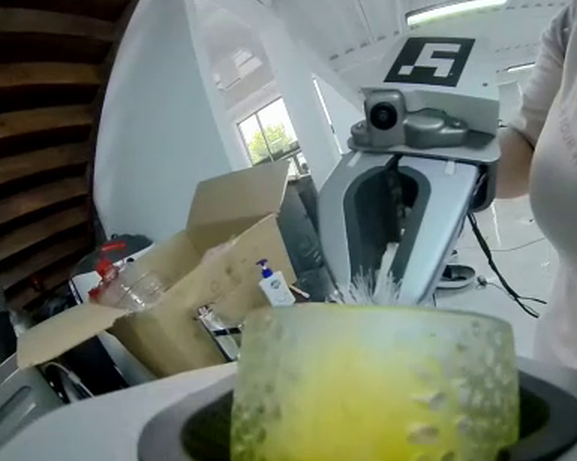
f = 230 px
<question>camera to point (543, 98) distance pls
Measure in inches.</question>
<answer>6.0 in</answer>
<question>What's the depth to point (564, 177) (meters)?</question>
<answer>0.102 m</answer>
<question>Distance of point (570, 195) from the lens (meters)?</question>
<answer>0.097 m</answer>
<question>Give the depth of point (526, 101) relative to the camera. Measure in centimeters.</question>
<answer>18.3 cm</answer>
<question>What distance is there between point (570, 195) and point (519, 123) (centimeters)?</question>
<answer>20.1 cm</answer>
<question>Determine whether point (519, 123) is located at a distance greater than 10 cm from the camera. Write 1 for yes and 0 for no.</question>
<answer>1</answer>
